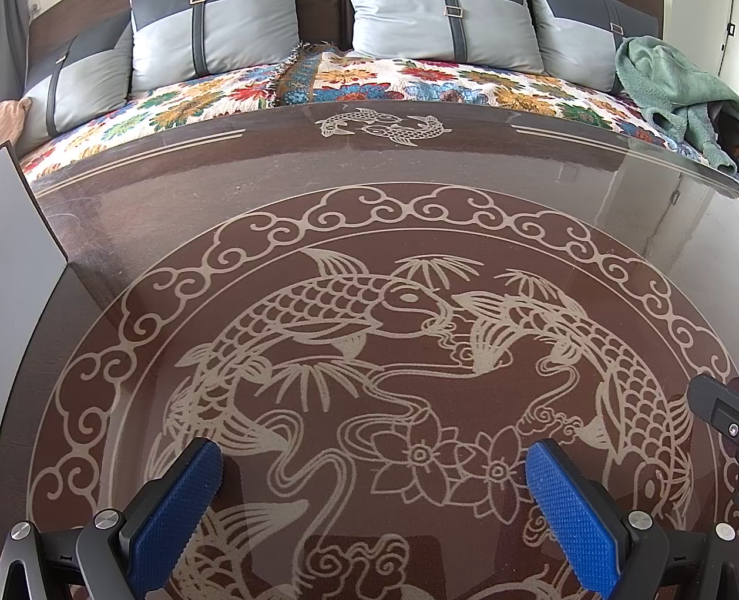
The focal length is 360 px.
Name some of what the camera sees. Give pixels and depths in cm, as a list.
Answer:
- desk (586, 185): 23.6 cm
- round koi-and-cloud design (380, 355): 13.5 cm

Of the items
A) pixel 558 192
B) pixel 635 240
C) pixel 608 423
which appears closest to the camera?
pixel 608 423

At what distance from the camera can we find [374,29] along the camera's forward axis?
0.797m

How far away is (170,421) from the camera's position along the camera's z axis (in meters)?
0.116

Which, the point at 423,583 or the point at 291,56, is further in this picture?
the point at 291,56

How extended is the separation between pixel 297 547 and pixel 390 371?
70mm

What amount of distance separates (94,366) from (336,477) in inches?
4.90

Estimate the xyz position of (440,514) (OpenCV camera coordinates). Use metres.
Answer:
(0.022, 0.066, 0.096)

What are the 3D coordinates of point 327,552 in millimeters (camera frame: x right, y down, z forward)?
(-13, 74, 88)

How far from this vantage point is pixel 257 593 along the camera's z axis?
3.06 inches

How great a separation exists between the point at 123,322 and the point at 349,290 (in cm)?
11.3

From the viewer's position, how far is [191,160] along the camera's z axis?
0.264 meters

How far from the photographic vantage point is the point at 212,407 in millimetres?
120

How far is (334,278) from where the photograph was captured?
6.42 inches

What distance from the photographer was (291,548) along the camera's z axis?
0.291 feet

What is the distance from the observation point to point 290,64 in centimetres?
71.0

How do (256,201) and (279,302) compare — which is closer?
(279,302)

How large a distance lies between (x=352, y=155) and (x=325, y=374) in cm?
17.7
